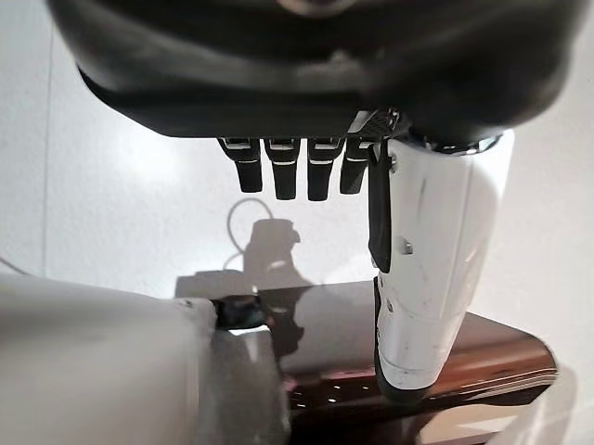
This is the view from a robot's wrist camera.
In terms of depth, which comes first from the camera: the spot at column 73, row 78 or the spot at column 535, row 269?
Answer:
Of the spot at column 535, row 269 and the spot at column 73, row 78, the one nearer the lens is the spot at column 73, row 78.
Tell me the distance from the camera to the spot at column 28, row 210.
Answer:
From the viewpoint of this photo, the spot at column 28, row 210 is 22.3 inches away.
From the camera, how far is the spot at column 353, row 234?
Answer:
The spot at column 353, row 234 lies at roughly 26.7 inches from the camera.
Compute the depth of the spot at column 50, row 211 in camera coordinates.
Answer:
In camera coordinates, the spot at column 50, row 211 has a depth of 22.6 inches.
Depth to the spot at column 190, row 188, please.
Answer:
The image puts the spot at column 190, row 188 at a depth of 24.9 inches.
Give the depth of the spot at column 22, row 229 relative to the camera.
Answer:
The estimated depth of the spot at column 22, row 229 from the camera is 22.0 inches.
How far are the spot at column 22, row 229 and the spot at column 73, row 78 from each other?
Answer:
A string stretched from the spot at column 22, row 229 to the spot at column 73, row 78 would measure 13.0 inches.
